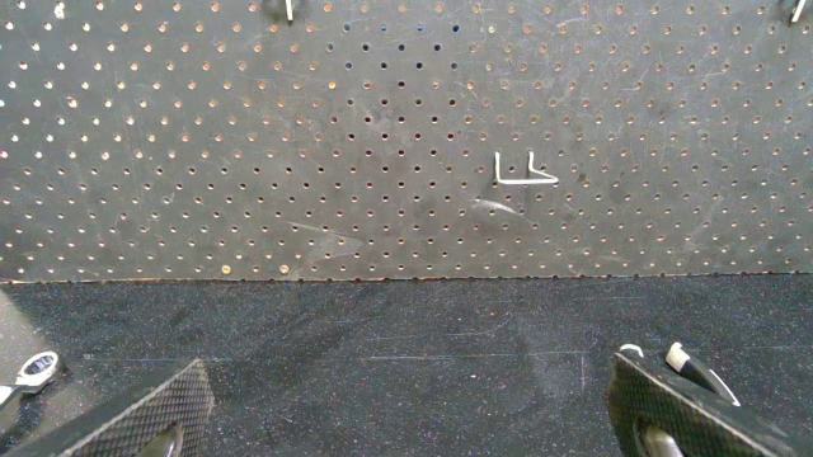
Question: How much approach distance remains between the fingertips and the pegboard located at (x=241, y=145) (centimetres)?
Answer: 24 cm.

Question: In this wrist-cam shot, is the pegboard right of the fingers?
Answer: Nope.

